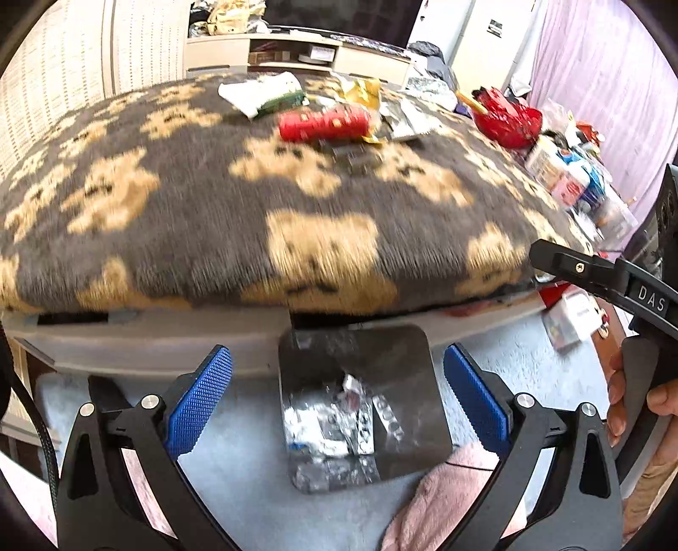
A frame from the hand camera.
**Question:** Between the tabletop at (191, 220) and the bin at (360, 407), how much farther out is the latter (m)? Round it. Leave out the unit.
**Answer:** 0.25

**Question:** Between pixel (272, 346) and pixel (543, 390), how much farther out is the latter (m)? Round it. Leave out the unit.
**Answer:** 0.24

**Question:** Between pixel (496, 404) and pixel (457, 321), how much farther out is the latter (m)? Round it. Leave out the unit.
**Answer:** 0.51

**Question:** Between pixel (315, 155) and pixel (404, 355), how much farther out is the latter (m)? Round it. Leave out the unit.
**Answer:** 0.07

